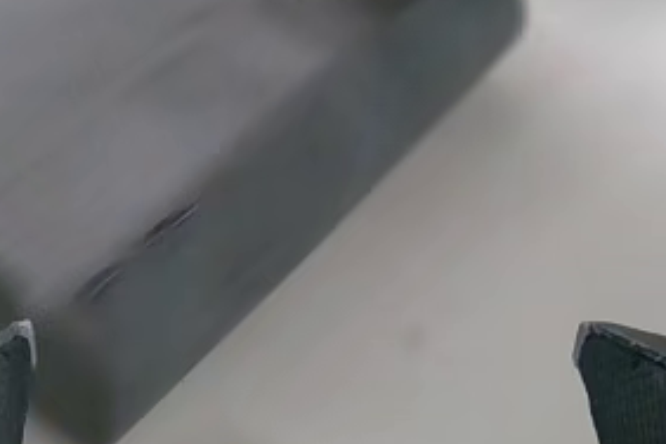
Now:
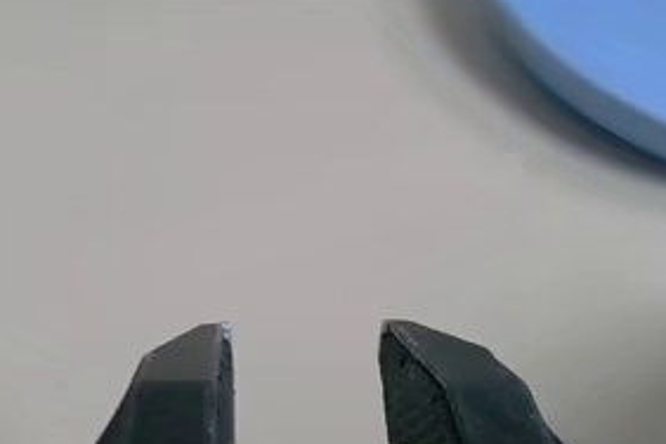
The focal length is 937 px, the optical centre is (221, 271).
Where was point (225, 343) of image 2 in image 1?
on the gripper
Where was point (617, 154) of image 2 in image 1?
out of view
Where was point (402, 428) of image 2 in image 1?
on the gripper
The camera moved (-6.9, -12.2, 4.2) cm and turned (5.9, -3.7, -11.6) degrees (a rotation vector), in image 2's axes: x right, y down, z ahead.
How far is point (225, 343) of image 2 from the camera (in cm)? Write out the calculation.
In image 1: it moves with the camera, so can't triangulate
Depth by eye ≈ 9.4 cm
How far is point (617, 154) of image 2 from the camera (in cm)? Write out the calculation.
In image 1: out of view, so can't triangulate
Depth by eye ≈ 35.2 cm
